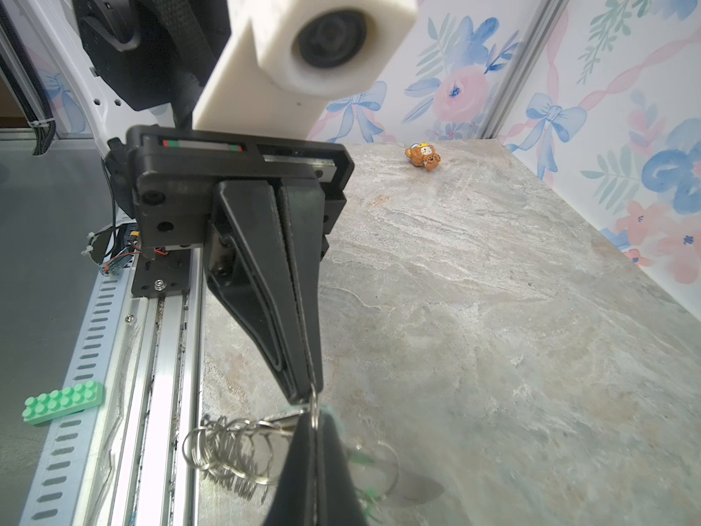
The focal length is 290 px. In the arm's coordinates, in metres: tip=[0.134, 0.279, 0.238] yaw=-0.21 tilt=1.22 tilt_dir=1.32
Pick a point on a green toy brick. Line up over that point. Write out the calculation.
Green toy brick: at (54, 404)
Going straight down, the gripper lands at: (292, 514)
Error right in the picture ≈ -0.232 m
Error up in the picture ≈ 0.071 m
Picture right, in the arm's axes = (cos(yaw), sin(yaw)) = (cos(-0.21), sin(-0.21)) = (0.978, -0.208)
Picture up, in the arm's axes = (-sin(yaw), cos(yaw)) = (0.208, 0.978)
Move = error right × picture right + error up × picture up = -0.232 × (0.978, -0.208) + 0.071 × (0.208, 0.978) = (-0.212, 0.118) m
Goal = tip + move = (0.134, 0.279) + (-0.212, 0.118) = (-0.078, 0.397) m
Length of the move = √((-0.212)² + 0.118²) = 0.243 m
Lined up already (within 0.02 m)? 0.243 ≥ 0.02, so no
